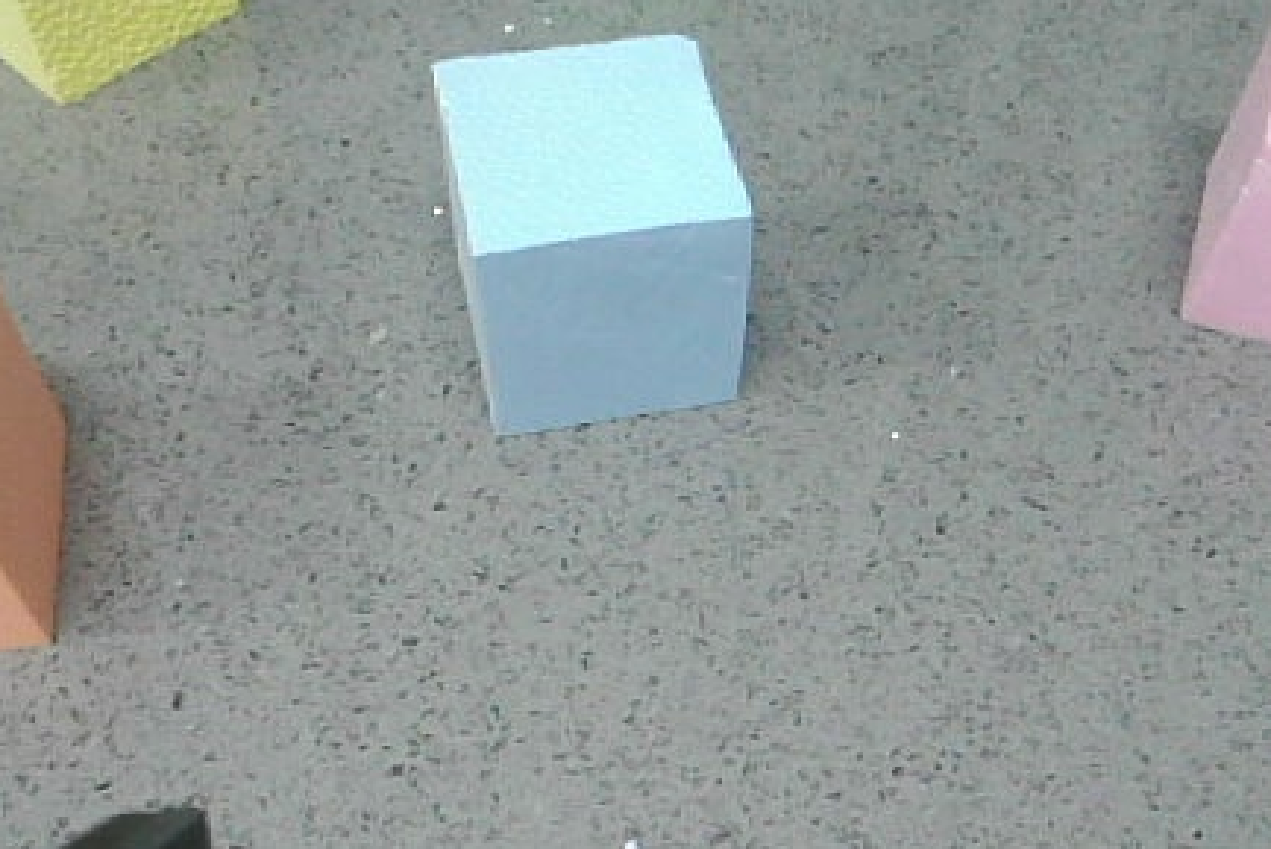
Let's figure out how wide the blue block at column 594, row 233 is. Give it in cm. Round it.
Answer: 6 cm.
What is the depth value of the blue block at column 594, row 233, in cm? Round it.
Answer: 29 cm.
